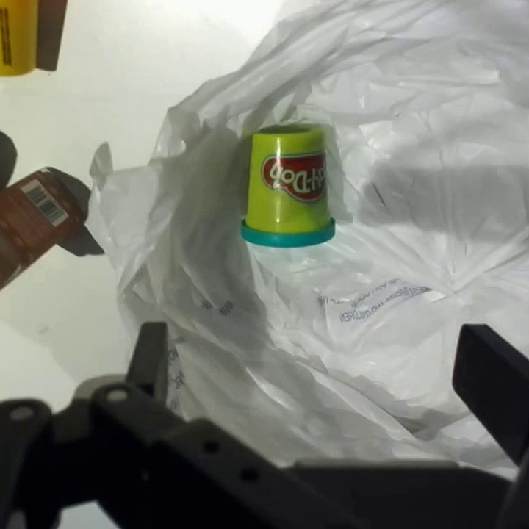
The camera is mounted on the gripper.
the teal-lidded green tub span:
60 millimetres
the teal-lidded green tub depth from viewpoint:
267 millimetres
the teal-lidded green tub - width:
39 millimetres
